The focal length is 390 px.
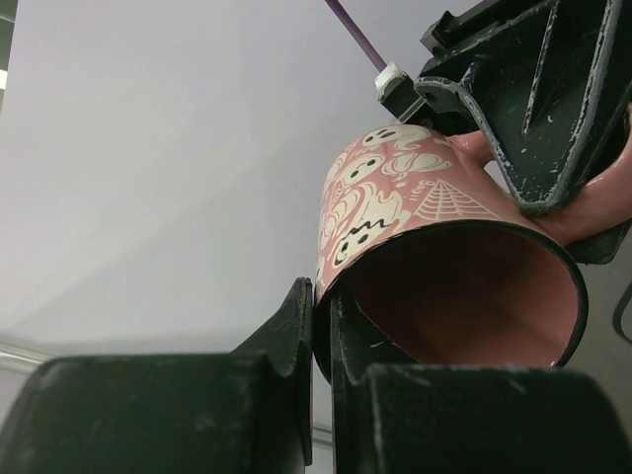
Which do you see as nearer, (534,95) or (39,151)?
(534,95)

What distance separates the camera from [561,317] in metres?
0.129

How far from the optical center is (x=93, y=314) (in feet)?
2.267

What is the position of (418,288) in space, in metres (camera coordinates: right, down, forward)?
(0.045, 0.024, 0.180)

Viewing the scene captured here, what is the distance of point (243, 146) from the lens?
0.641 metres

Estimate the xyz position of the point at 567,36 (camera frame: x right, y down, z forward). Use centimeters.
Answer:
(8.1, -6.6, 12.5)

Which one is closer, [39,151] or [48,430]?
[48,430]

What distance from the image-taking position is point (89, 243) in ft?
2.175

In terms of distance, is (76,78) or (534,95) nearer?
(534,95)

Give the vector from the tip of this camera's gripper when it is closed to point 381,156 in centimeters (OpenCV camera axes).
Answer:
(2.5, -5.4, 1.5)

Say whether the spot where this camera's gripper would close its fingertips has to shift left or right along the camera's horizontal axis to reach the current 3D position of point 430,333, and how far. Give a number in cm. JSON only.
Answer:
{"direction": "right", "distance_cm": 4.6}

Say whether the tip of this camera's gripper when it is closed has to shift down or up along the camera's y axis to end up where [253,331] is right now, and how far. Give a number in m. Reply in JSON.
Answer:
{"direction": "down", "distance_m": 0.154}

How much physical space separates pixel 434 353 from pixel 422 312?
0.020 m

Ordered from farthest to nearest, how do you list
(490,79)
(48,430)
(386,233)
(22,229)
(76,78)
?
(22,229) > (76,78) > (490,79) > (386,233) > (48,430)

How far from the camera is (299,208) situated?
26.26 inches

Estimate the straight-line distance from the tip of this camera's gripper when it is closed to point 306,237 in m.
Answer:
0.530

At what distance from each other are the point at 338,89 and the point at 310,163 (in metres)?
0.128

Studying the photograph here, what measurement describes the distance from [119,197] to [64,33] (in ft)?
0.865

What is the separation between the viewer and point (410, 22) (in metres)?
0.610

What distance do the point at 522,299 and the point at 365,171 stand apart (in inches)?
3.12

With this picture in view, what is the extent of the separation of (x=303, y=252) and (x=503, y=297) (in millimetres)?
537

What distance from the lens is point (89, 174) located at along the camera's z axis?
2.097 feet

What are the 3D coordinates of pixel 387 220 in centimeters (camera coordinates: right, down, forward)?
(2.1, -0.5, 12.1)

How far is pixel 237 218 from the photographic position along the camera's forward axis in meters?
0.665

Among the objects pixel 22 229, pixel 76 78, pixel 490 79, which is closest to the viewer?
pixel 490 79

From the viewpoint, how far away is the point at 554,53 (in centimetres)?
12.4

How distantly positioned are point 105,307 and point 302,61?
1.800 feet
